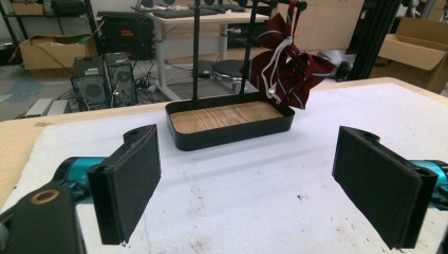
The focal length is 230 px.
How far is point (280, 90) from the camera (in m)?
0.400
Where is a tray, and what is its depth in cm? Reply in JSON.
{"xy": [210, 122], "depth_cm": 38.4}
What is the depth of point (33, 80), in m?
2.099
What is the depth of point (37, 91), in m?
1.922
